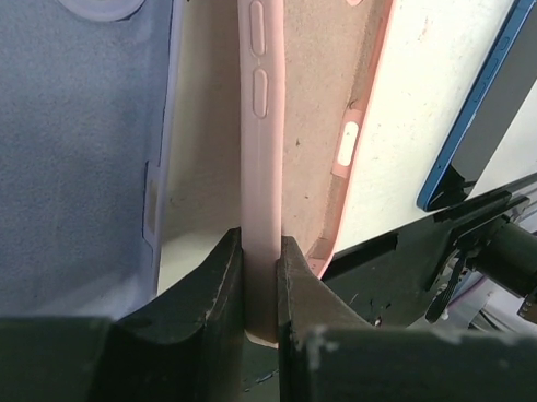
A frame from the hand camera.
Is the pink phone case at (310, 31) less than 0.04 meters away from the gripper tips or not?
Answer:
no
